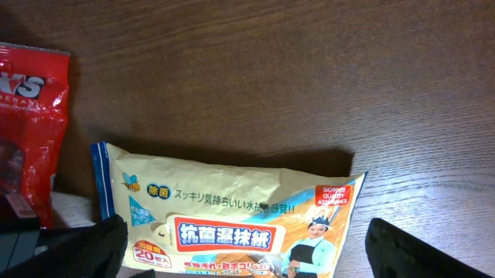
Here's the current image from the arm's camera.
Operator: How far should the hand move laterally to line up with the red bag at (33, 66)?
[A] 17 centimetres right [B] 17 centimetres left
Robot: [B] 17 centimetres left
Operator: Tell me the distance between the camera and the red bag.
[A] 45 centimetres [B] 30 centimetres [C] 20 centimetres [D] 14 centimetres
Robot: [C] 20 centimetres
Operator: In the wrist camera image, does the gripper need to move up or down to point straight at the red bag?
[A] up [B] down
Robot: [A] up
